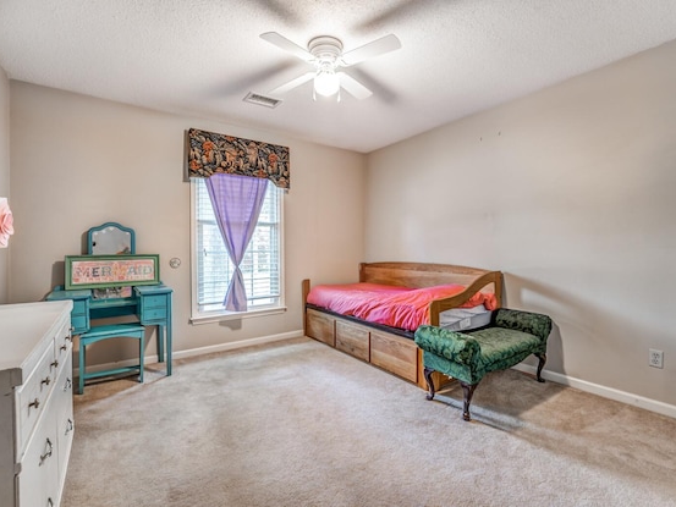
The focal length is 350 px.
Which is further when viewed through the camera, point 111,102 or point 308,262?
point 308,262

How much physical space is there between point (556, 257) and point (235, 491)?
2.93 metres

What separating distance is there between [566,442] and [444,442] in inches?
28.6

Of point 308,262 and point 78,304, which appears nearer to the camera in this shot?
point 78,304

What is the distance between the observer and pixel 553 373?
3.01 metres

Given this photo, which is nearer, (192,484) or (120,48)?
(192,484)

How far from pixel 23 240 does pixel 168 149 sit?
4.74ft

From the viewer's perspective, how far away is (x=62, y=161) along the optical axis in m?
3.14

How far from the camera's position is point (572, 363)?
289cm

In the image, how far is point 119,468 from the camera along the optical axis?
190cm

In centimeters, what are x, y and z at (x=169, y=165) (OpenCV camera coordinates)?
(-172, -90, 364)

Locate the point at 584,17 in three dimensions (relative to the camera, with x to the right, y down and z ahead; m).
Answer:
(1.51, -1.44, 2.11)

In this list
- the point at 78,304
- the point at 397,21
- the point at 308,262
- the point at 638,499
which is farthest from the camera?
the point at 308,262

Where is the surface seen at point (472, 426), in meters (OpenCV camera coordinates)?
(0.88, 1.13, 2.27)

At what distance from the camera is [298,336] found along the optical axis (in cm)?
448

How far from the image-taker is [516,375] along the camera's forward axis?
10.3 feet

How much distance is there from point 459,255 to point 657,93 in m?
2.03

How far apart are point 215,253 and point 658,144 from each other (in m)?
3.98

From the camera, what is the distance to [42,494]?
4.14 feet

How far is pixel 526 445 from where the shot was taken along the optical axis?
205 cm

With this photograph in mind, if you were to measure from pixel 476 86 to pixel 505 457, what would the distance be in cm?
279

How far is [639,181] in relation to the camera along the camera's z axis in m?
2.52

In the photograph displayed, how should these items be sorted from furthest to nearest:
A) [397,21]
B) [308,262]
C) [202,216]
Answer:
[308,262] > [202,216] > [397,21]
